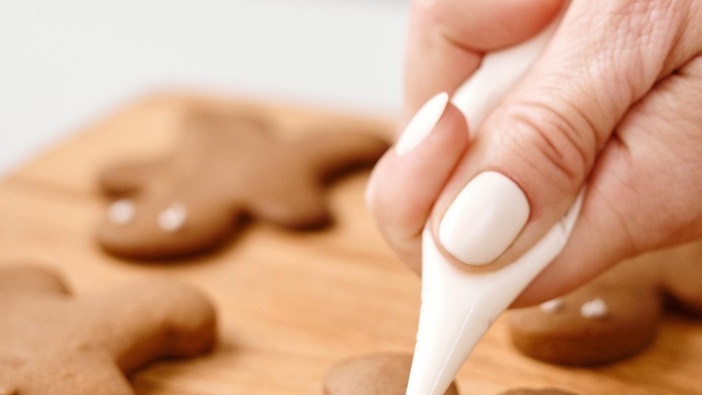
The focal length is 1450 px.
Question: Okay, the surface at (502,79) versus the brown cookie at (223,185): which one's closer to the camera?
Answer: the surface at (502,79)

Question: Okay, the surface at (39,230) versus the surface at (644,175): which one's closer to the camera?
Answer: the surface at (644,175)

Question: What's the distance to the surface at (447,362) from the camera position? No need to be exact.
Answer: 0.23m

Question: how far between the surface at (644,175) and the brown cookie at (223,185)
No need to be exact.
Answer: 0.12m

